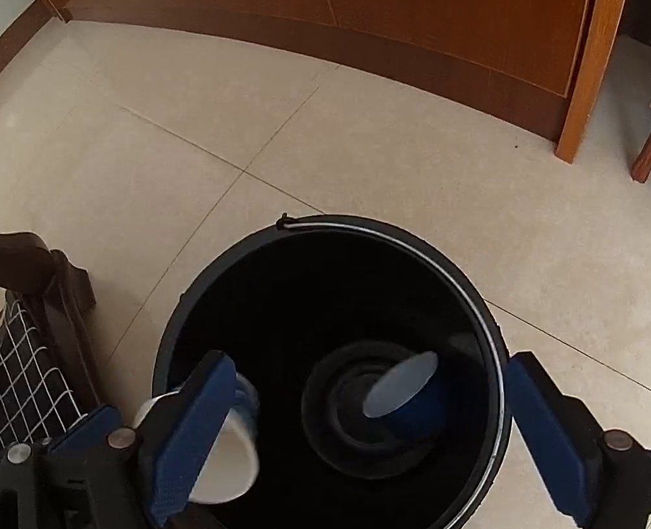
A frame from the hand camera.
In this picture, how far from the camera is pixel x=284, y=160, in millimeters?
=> Approximately 627 millimeters.
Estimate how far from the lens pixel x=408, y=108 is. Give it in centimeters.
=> Approximately 60.2 centimeters.
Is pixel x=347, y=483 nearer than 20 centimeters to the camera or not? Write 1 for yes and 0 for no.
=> 0
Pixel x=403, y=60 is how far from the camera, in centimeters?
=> Approximately 56.9 centimeters.
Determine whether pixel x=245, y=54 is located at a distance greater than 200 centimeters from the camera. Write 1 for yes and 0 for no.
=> 0
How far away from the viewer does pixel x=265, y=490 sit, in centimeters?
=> Approximately 29.7 centimeters.
